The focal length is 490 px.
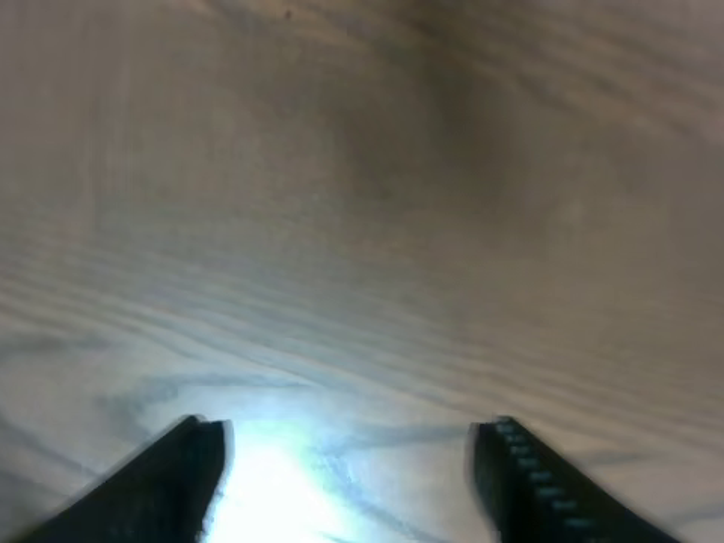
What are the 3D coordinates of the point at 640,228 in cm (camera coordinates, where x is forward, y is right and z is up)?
(28.0, 15.7, 2.4)

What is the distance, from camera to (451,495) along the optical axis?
0.890ft

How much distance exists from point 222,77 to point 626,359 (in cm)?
27.2

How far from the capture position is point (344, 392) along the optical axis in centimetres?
26.4

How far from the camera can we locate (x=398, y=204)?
266 millimetres

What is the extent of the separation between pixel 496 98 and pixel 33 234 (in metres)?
0.256

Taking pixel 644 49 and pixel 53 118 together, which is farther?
pixel 644 49

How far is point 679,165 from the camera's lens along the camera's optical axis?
0.924 ft

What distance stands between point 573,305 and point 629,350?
4.3cm

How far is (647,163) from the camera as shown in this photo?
0.280m

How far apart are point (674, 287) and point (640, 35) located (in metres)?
0.144

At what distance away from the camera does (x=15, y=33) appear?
0.245 m

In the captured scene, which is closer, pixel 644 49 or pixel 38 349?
pixel 38 349

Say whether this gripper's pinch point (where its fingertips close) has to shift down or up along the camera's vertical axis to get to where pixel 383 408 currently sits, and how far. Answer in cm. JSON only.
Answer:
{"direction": "down", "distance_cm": 4.0}

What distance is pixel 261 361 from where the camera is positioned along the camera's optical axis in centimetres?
25.9

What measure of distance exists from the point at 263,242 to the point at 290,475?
12.6cm

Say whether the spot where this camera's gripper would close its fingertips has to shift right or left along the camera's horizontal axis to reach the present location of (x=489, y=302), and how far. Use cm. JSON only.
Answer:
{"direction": "right", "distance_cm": 7.3}

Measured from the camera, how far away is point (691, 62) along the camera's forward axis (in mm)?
281

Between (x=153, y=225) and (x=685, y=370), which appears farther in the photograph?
(x=685, y=370)

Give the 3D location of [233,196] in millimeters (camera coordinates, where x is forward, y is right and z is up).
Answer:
(256, -68, 39)

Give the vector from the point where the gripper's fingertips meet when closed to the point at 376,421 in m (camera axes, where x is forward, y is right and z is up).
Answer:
(0.171, 0.011, -0.048)

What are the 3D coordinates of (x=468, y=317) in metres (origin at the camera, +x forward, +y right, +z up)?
(0.271, 0.058, -0.025)

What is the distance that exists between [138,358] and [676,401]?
0.989 ft

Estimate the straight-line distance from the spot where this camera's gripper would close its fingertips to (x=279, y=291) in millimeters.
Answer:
171

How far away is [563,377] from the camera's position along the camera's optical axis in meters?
0.277
